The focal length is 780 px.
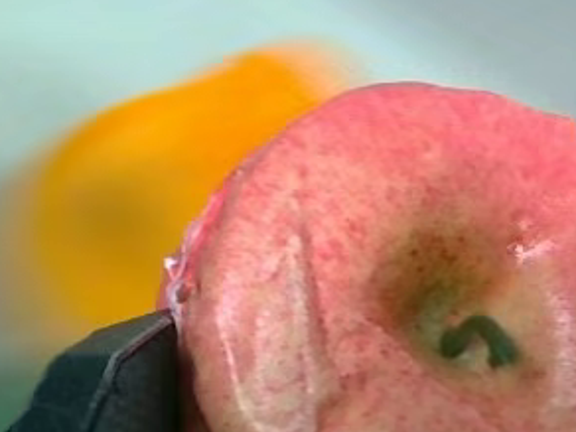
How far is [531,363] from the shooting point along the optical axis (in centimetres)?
7.9

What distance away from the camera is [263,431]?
0.075m

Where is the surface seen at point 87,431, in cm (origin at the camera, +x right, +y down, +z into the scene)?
(-1.7, 1.9, 6.7)

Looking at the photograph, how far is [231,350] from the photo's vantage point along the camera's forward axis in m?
0.079

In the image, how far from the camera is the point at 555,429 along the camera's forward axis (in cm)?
7.4

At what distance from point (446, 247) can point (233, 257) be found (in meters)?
0.023

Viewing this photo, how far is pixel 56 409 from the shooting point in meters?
0.071

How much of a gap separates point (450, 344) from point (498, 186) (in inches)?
0.73

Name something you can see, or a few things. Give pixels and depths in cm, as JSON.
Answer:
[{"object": "apple", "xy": [442, 367], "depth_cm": 8.1}]

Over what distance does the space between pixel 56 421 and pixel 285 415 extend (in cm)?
2.1

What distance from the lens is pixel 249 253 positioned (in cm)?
8.3

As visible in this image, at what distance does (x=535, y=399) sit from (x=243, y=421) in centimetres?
3.0

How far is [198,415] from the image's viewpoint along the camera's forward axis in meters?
0.085

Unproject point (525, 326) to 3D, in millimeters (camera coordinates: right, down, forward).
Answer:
(25, 12, 81)

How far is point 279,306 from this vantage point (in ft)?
0.260
